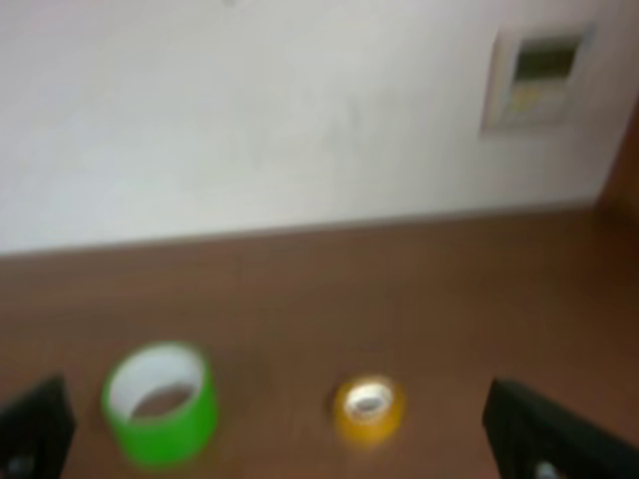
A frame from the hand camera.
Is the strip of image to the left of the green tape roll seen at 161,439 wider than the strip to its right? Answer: No.
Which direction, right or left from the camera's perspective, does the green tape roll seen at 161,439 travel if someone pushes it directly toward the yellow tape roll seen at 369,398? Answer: Right.
